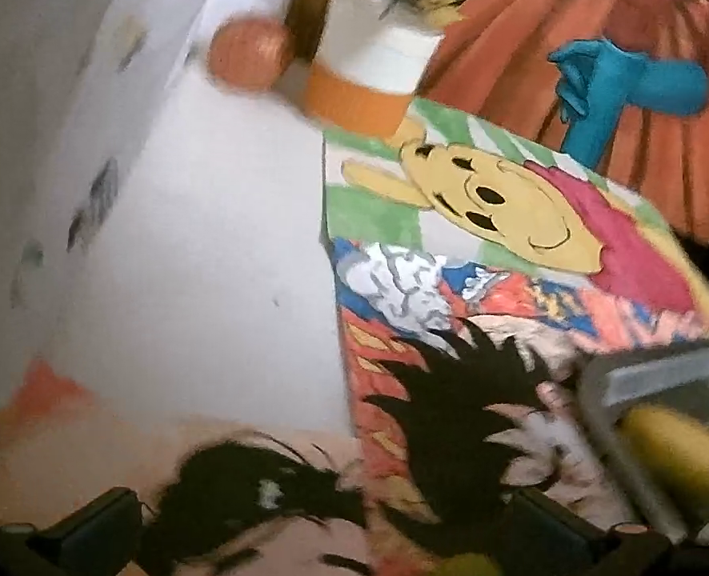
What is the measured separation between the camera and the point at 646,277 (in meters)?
0.441

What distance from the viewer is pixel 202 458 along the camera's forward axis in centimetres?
18.8

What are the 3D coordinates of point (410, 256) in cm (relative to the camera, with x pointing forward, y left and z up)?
(31.4, -3.0, 1.7)

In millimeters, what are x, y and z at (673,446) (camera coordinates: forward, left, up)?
(245, -152, -71)

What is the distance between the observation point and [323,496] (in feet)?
0.635

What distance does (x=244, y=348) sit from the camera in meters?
0.234

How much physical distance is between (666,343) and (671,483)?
0.408 feet

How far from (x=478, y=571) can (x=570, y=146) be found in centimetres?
71.9

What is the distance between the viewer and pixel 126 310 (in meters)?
0.223

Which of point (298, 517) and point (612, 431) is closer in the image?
point (298, 517)

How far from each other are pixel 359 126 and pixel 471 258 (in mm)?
137

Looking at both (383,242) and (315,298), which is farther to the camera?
(383,242)

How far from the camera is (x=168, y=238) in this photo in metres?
0.268

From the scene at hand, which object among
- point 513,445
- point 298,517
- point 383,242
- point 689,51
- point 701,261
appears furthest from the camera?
point 701,261

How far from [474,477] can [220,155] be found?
232 mm

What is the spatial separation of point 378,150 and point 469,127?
125 mm

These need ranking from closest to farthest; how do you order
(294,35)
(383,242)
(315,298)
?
1. (315,298)
2. (383,242)
3. (294,35)

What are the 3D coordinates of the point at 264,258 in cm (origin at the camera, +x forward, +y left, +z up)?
(28.3, 4.3, 1.5)

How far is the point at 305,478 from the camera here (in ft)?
0.647

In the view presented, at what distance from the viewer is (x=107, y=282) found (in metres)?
0.230

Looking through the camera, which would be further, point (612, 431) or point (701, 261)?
point (701, 261)

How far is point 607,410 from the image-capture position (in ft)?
0.924

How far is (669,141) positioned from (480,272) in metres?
0.625
